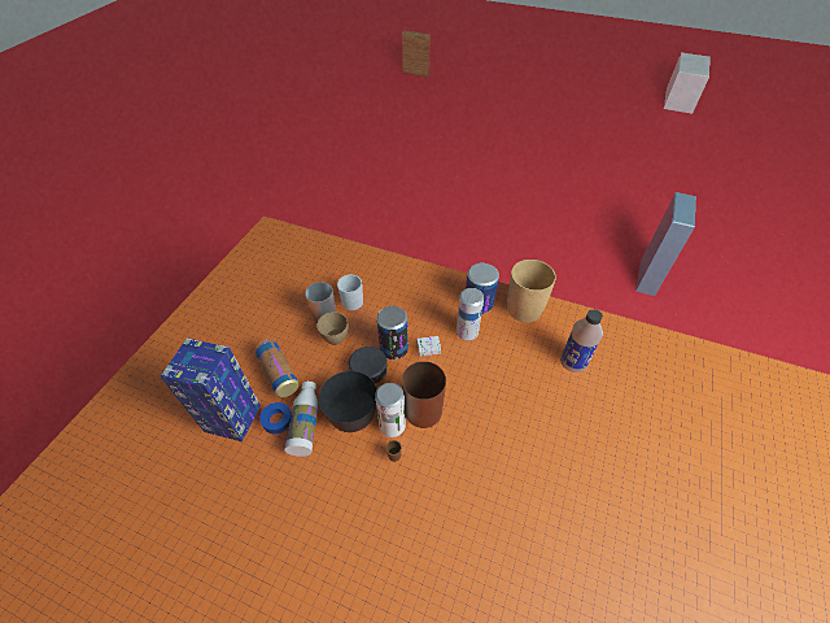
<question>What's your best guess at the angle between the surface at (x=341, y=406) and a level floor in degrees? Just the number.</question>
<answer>0</answer>
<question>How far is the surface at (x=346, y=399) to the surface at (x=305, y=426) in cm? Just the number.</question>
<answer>11.6</answer>
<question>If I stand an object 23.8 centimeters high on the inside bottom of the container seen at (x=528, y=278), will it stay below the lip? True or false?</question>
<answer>False</answer>
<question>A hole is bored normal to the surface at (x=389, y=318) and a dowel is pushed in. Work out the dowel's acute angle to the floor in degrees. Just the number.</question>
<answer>89</answer>
